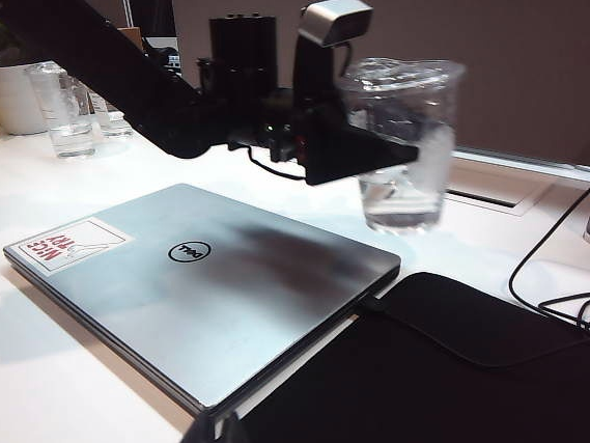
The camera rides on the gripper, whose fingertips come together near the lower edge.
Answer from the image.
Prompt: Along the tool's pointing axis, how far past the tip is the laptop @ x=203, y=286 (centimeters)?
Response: Roughly 25.2 cm.

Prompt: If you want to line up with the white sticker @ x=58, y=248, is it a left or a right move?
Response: Left.

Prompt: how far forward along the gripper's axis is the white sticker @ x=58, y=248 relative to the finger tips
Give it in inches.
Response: Roughly 13.0 in.

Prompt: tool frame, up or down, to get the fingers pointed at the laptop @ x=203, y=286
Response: Down.

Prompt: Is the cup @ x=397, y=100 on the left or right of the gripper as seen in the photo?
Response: Right.

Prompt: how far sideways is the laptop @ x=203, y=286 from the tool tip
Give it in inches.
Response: Left 1.8 in.

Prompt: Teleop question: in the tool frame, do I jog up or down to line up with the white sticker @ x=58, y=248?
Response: Down.

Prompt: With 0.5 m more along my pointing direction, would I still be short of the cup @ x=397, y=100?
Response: No.

